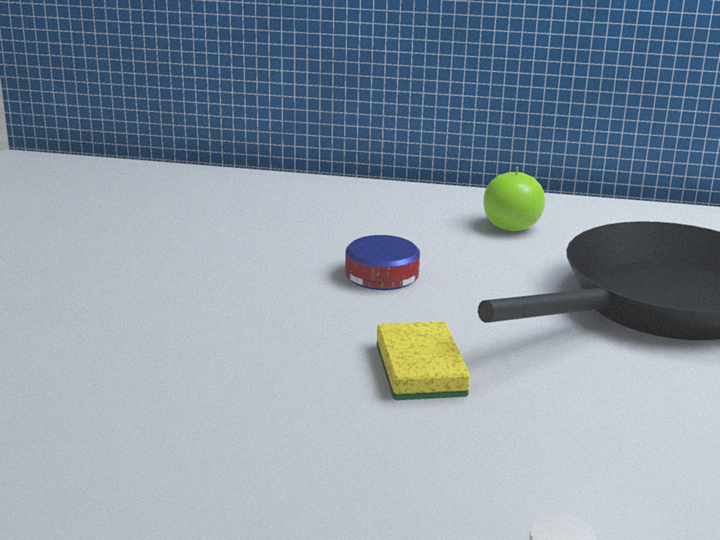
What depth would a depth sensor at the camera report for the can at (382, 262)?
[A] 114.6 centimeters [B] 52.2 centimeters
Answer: A
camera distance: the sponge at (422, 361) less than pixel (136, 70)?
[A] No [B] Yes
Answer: B
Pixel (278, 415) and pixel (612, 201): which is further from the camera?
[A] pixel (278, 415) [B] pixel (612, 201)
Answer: B
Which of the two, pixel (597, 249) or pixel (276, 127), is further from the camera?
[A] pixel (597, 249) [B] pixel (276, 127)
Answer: B
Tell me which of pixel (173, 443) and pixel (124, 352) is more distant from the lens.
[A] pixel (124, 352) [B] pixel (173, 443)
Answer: A
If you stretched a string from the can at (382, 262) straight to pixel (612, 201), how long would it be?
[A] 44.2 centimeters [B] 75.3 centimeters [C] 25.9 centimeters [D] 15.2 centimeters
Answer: A
